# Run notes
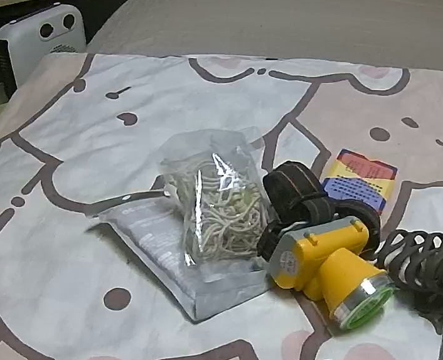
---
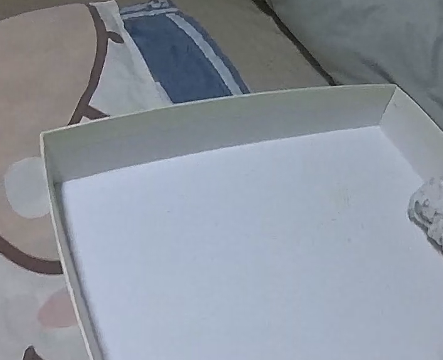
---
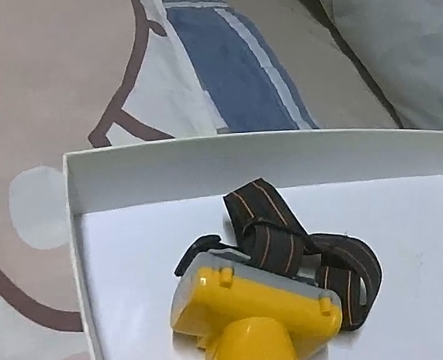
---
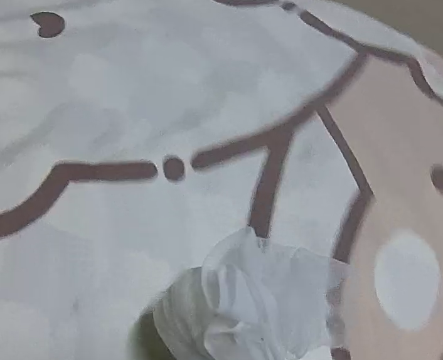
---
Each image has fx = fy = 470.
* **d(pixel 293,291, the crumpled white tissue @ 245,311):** 2 cm
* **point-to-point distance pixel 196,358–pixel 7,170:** 13 cm
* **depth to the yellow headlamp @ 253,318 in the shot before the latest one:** 19 cm
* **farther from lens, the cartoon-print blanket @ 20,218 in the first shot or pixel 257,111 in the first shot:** pixel 257,111 in the first shot
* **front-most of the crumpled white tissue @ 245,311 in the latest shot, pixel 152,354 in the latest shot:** the crumpled white tissue @ 245,311 in the latest shot
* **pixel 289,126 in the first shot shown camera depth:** 52 cm
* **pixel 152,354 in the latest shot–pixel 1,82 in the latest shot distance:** 17 cm
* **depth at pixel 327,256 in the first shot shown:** 31 cm
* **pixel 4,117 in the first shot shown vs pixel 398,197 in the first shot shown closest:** pixel 398,197 in the first shot shown
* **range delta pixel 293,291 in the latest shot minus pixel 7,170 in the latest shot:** -6 cm
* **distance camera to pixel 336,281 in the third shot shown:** 22 cm
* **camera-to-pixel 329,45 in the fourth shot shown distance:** 36 cm
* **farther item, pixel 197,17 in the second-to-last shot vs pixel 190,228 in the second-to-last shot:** pixel 197,17 in the second-to-last shot
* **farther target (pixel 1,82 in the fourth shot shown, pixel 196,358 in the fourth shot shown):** pixel 1,82 in the fourth shot shown
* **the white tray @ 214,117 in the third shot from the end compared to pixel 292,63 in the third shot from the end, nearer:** the white tray @ 214,117 in the third shot from the end
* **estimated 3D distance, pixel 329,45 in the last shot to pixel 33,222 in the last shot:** 27 cm
